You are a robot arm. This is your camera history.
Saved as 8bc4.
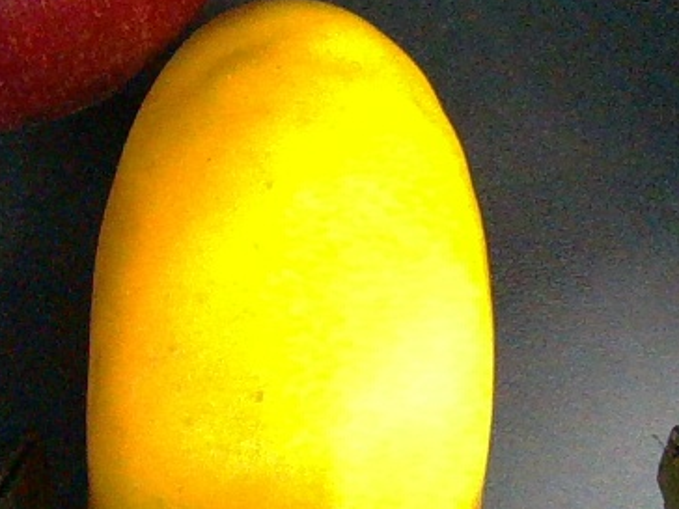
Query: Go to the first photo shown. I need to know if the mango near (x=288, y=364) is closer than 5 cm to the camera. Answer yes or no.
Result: No.
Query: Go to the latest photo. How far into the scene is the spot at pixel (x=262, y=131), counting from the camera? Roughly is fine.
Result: 8 cm.
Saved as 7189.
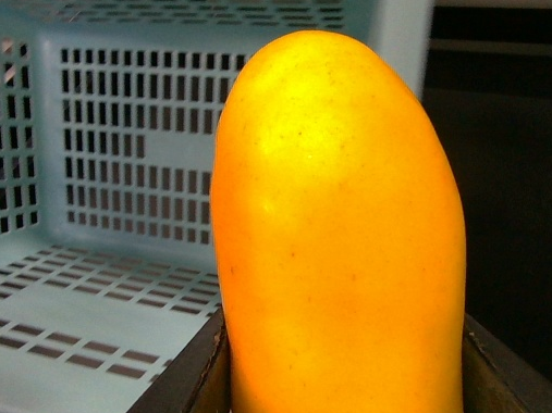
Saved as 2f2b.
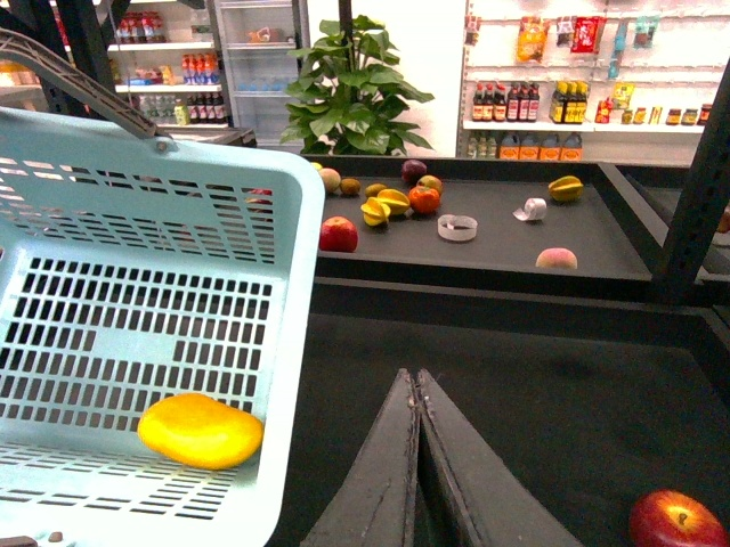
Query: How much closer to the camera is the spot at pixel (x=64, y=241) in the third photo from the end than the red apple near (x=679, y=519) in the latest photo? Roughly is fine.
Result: 32 cm.
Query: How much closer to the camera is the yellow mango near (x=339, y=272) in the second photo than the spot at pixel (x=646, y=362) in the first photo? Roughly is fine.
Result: 8 cm.
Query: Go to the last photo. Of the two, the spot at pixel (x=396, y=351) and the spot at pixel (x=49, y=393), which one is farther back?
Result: The spot at pixel (x=396, y=351).
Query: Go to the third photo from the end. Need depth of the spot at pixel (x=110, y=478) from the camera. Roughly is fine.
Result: 8 cm.
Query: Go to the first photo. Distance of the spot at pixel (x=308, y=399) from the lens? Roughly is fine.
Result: 8 cm.
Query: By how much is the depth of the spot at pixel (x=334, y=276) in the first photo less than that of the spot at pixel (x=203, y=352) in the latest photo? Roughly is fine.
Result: 43 cm.
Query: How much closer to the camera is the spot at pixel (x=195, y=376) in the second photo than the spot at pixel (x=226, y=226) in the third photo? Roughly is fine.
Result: 37 cm.
